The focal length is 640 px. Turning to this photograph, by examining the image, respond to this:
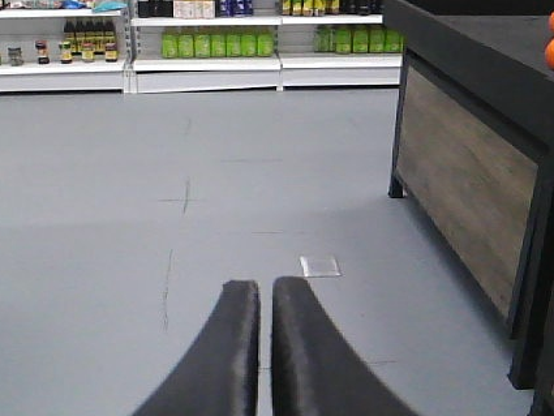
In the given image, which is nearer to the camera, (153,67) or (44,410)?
(44,410)

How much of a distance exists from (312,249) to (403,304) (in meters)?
0.397

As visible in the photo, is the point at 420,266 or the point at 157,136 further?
the point at 157,136

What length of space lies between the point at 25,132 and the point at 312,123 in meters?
1.477

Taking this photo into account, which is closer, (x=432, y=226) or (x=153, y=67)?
(x=432, y=226)

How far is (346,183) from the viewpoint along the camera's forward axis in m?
2.674

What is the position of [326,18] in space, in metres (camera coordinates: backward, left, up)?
(-3.921, -0.303, 1.165)

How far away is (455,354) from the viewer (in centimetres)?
167.3

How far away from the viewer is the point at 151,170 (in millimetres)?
2792

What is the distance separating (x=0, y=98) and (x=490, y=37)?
298.8 cm

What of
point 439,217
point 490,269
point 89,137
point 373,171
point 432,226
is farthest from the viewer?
point 89,137

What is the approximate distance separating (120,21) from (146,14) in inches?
8.27

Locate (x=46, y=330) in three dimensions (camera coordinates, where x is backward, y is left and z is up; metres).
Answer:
(-1.751, 0.619, -0.328)

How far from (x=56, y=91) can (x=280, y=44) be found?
145.3 cm

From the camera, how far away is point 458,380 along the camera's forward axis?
62.50 inches

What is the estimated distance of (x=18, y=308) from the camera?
1.842m

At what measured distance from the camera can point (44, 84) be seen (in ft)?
12.638

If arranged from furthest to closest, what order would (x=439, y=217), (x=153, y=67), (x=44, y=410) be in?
(x=153, y=67), (x=439, y=217), (x=44, y=410)

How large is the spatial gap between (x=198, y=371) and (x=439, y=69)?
1.972 metres

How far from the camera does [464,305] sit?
187.0cm

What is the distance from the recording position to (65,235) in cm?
224.0

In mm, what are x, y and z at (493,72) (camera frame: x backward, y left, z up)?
(-1421, -474, 299)

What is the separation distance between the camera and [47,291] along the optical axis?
6.320 feet
